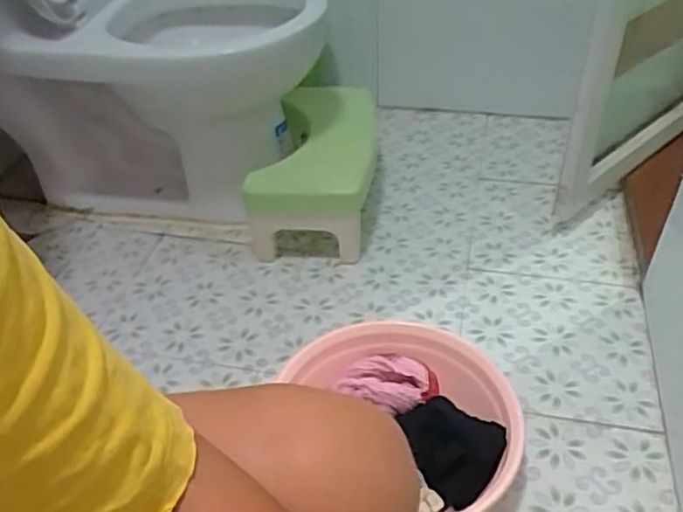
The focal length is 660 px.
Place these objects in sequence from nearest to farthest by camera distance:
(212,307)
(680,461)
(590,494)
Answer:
(590,494), (680,461), (212,307)

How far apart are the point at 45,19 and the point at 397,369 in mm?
866

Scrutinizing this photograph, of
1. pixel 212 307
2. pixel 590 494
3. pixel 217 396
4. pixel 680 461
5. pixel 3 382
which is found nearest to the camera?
pixel 3 382

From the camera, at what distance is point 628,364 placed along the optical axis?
102.3 centimetres

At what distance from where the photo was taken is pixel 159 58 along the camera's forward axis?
1.224m

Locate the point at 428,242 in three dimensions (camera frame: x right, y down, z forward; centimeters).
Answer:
(17.4, -2.7, 131.7)

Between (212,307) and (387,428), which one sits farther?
(212,307)

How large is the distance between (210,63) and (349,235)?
0.415 m

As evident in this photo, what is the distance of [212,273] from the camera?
4.224ft

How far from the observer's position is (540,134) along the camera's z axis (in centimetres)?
158.9

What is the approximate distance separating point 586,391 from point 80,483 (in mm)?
882

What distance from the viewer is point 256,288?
123.7 cm

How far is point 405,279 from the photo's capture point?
1.223 m

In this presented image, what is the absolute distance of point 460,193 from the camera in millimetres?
1449

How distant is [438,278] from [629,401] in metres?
0.387

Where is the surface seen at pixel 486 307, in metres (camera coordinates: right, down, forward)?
(0.251, 0.090, 1.143)

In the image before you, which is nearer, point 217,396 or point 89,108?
point 217,396

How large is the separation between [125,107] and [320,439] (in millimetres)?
1185

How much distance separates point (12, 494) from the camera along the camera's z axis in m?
0.228

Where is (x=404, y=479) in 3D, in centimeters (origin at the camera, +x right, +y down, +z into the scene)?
(3.8, 13.4, 39.6)

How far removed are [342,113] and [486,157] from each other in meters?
0.361

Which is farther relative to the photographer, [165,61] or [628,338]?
[165,61]

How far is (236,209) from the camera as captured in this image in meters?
1.411
